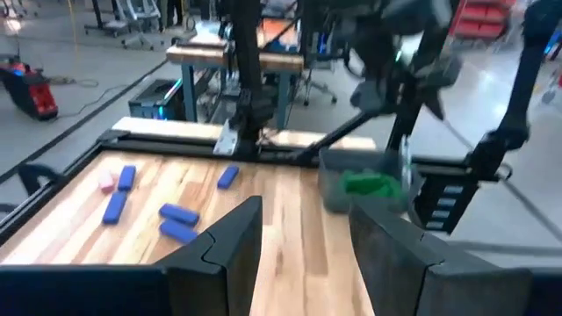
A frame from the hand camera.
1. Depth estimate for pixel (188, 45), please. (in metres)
1.76 m.
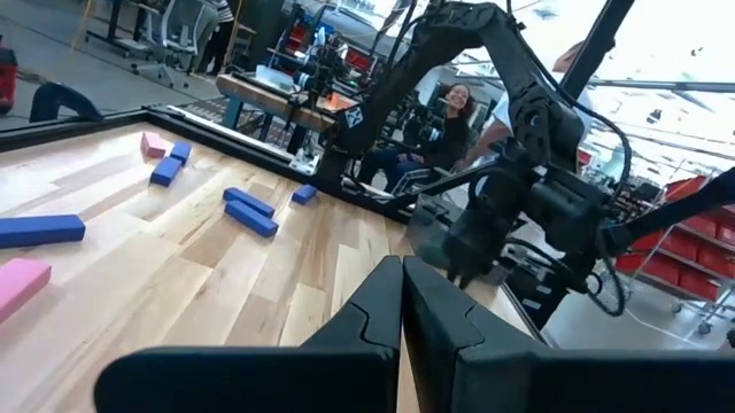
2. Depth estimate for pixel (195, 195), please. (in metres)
0.52 m.
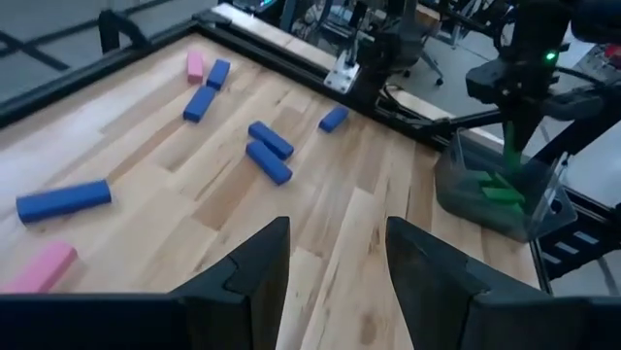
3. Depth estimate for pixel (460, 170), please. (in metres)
0.50 m.
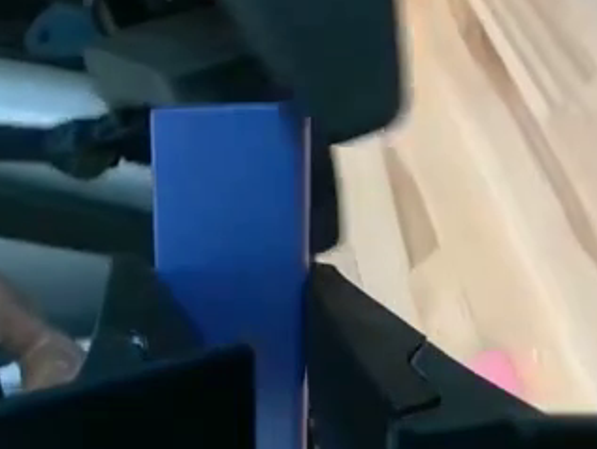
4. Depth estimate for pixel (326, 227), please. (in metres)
0.13 m.
